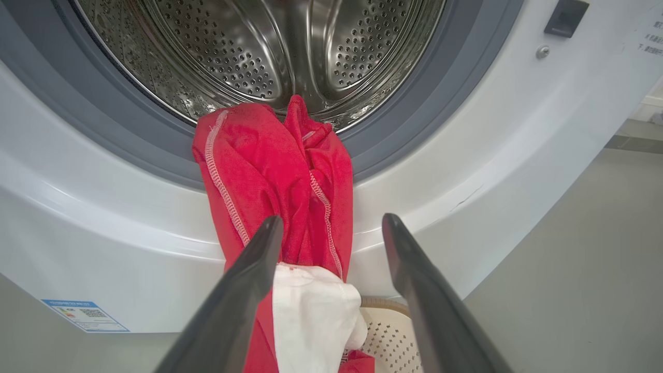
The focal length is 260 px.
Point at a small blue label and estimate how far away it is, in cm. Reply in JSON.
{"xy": [86, 315], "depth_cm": 33.1}
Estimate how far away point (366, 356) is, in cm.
31.4
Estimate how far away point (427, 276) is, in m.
0.07
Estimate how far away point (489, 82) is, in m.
0.17
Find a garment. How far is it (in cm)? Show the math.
Pixel: (275, 163)
Edge pixels: (210, 205), (352, 183)
Apparent size = √((352 - 210)² + (205 - 183)²) = 144 px
Physical size ≈ 11.1 cm
Depth = focal length · physical size / apparent size = 260 · 11.1 / 144 = 20.0 cm
